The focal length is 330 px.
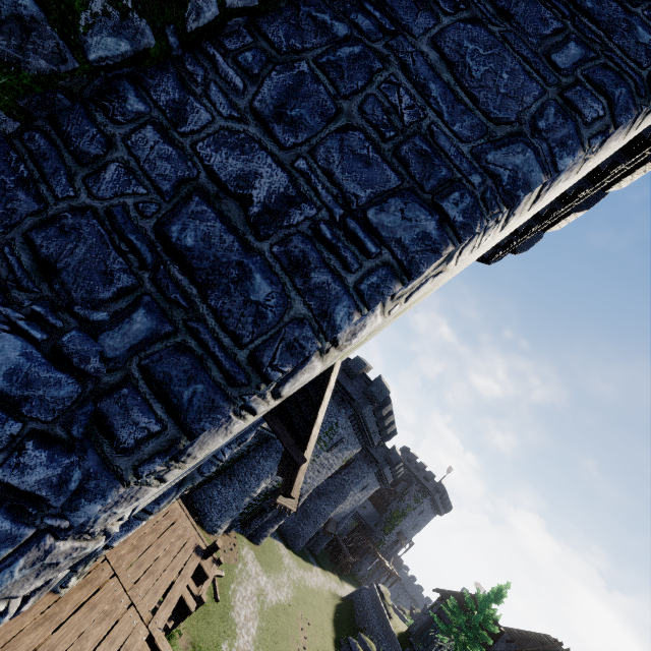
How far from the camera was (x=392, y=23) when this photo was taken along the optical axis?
128 inches

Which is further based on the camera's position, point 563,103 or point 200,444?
point 563,103

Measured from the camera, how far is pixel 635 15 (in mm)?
3574

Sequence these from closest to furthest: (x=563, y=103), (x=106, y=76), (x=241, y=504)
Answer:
(x=106, y=76), (x=563, y=103), (x=241, y=504)

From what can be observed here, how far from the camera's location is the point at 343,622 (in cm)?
3519

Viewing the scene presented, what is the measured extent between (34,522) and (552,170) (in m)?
4.99

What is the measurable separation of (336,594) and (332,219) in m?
50.1

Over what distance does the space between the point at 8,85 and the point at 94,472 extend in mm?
2863

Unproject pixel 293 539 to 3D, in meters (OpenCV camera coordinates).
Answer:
(-3.83, 25.57, 38.88)

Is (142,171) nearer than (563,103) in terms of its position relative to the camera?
Yes

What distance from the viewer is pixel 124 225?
2.54m

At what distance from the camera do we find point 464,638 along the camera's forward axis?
95.2 feet

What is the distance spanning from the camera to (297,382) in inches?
109

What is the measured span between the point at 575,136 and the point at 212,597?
1003 inches

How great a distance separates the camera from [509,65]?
10.7ft

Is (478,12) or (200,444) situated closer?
(200,444)

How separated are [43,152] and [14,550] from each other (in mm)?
2888

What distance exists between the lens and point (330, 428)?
26.5 m

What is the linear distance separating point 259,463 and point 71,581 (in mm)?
21568

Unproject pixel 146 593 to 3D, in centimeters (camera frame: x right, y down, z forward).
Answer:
(-321, 482, 586)

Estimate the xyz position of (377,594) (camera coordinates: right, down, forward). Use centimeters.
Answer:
(631, 3239, 3919)

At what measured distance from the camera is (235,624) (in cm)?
1945

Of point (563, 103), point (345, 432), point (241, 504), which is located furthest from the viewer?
point (345, 432)
